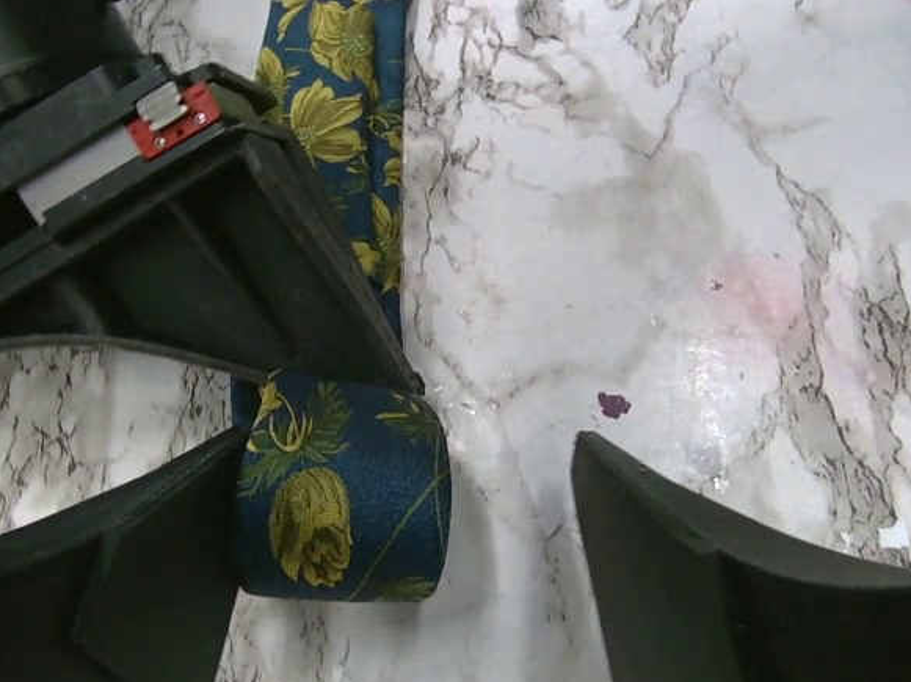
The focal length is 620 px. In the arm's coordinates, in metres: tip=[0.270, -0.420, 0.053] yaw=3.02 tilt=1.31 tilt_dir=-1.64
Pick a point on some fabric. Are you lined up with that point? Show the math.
Fabric: pixel (345, 482)
Going straight down, the gripper lands at: (415, 448)
Gap right in the image ≈ -0.012 m
Gap up in the image ≈ -0.012 m
Image right, in the arm's axes = (cos(yaw), sin(yaw)) = (cos(3.02), sin(3.02)) = (-0.993, 0.121)
Image up, in the arm's axes = (-sin(yaw), cos(yaw)) = (-0.121, -0.993)
Move = gap right × image right + gap up × image up = -0.012 × (-0.993, 0.121) + (-0.012) × (-0.121, -0.993) = (0.013, 0.010) m
Target = tip + move = (0.270, -0.420) + (0.013, 0.010) = (0.283, -0.410) m
Distance to move = √(0.013² + 0.010²) = 0.016 m
Lined up (within 0.02 m)? 0.016 < 0.02, so yes
